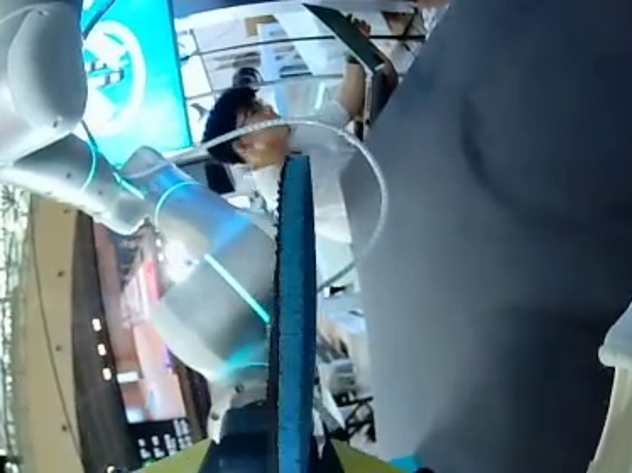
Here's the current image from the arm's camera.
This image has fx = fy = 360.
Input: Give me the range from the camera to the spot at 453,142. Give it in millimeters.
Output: 380 millimeters
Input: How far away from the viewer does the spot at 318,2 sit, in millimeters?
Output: 1549 millimeters
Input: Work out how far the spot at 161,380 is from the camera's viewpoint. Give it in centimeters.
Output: 588.3 centimeters
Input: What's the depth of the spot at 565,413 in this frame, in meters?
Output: 0.220 meters
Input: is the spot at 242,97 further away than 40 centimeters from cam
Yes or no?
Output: Yes
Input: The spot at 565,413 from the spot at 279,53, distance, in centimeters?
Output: 266.3 centimeters
